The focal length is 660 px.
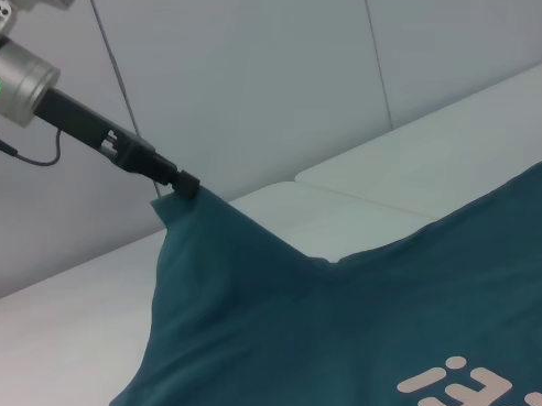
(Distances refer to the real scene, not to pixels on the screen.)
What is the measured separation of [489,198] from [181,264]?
13.00 inches

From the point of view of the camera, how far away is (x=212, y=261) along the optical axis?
58.7 centimetres

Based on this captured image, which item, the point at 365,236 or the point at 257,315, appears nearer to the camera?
the point at 257,315

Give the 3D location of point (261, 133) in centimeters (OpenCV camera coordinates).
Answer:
(-1.4, -10.1, 96.6)

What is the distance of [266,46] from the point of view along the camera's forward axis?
0.941 metres

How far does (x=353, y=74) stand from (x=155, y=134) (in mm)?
319

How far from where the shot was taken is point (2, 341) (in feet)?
2.324

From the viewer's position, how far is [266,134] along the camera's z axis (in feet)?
3.177

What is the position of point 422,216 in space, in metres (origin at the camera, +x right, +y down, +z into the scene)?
(0.161, 0.014, 0.702)

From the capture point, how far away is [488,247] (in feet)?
1.946

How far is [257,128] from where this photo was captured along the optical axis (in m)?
0.960

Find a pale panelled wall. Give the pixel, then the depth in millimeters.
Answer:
(273, 40), 944 millimeters

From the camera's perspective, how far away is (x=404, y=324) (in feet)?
1.686

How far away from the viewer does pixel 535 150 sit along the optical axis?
2.591 feet

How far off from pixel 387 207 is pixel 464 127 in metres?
0.275

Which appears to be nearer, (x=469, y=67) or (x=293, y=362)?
(x=293, y=362)

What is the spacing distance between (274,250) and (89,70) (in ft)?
1.295
